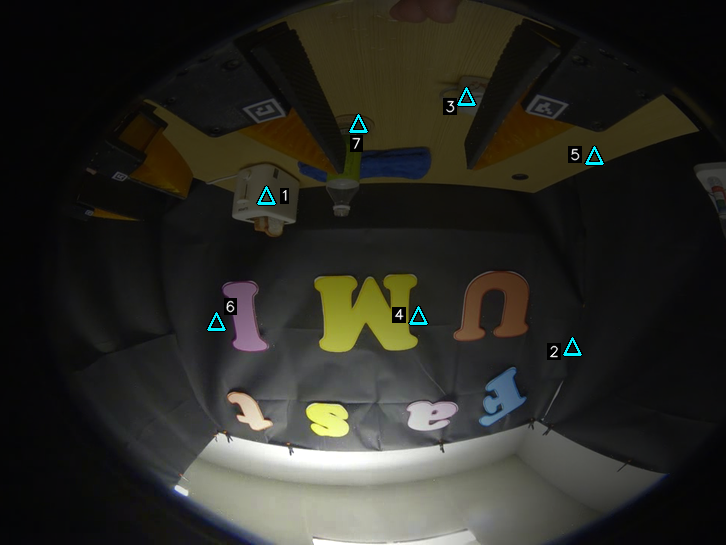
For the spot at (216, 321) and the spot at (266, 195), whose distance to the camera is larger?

The spot at (216, 321)

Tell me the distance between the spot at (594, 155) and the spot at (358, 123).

54.3cm

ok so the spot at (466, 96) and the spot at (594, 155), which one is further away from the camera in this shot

The spot at (594, 155)

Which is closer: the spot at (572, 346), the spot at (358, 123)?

The spot at (358, 123)

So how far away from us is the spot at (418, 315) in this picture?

78.7cm

